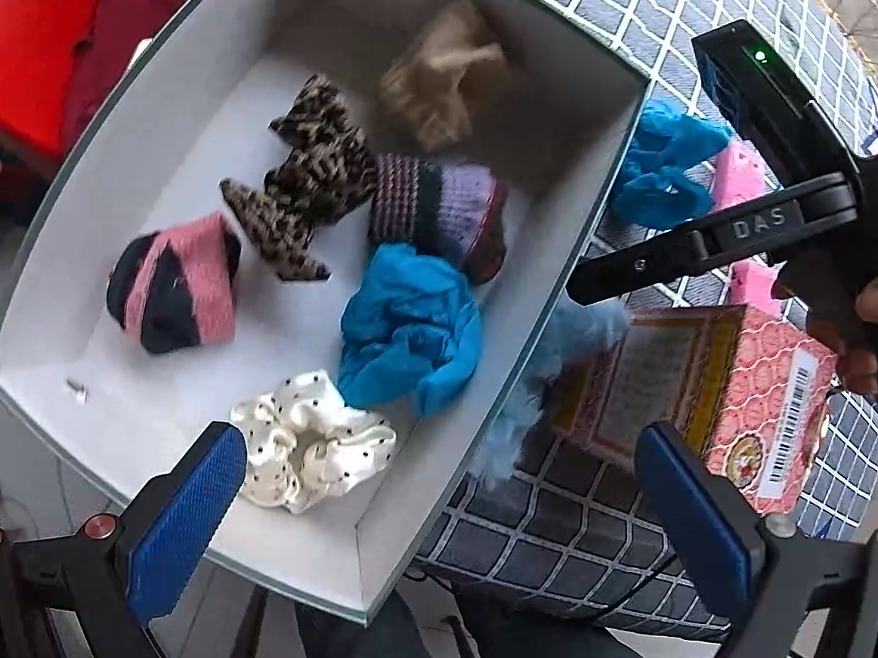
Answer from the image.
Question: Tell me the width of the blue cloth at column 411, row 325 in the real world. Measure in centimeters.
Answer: Something like 6.8 centimeters.

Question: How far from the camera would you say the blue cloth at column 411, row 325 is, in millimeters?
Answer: 207 millimeters from the camera.

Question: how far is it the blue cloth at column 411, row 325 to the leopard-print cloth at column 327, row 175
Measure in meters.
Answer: 0.080 meters

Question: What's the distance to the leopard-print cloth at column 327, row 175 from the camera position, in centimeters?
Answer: Estimated at 20.9 centimeters.

